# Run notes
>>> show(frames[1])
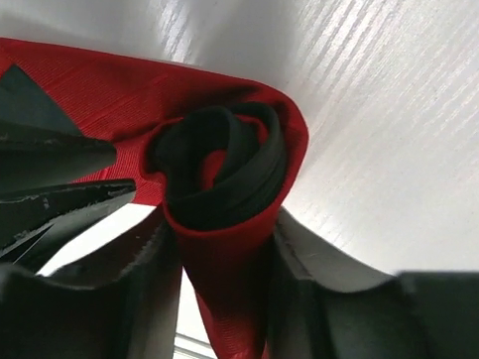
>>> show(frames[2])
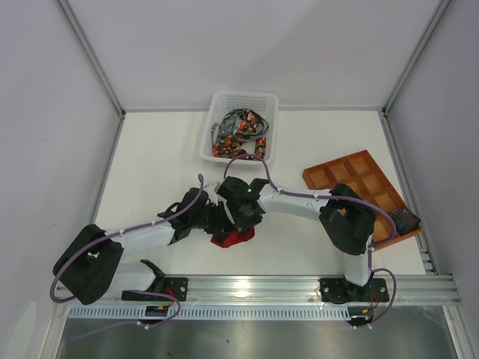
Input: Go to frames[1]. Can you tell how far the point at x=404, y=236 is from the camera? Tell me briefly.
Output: 204 millimetres, roughly.
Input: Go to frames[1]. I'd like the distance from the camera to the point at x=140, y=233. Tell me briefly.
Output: Around 102 millimetres.
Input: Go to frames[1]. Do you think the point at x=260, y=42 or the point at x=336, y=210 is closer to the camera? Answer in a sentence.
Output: The point at x=260, y=42 is nearer the lens.
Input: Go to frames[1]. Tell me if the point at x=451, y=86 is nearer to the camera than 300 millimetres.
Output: yes
